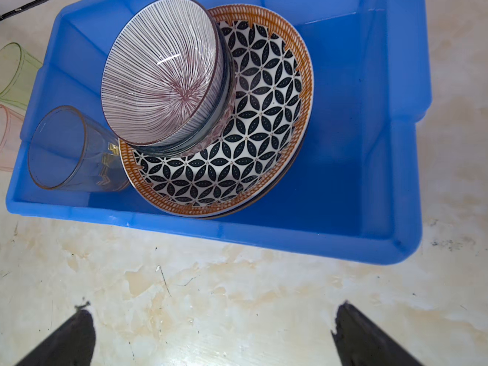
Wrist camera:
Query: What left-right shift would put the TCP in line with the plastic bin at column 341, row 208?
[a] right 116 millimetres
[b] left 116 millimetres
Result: [a]
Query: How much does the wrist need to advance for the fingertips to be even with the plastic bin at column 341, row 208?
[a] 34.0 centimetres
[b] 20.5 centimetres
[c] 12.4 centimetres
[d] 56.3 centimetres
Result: [c]
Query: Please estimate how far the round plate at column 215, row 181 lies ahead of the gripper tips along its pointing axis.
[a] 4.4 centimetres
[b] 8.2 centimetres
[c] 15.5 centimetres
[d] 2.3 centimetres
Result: [c]
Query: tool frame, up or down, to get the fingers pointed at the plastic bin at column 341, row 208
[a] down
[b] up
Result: [a]
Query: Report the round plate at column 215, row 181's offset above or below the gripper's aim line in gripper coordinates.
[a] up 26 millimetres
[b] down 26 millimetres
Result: [b]
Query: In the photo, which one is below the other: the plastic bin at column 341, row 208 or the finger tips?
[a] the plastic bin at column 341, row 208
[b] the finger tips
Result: [b]
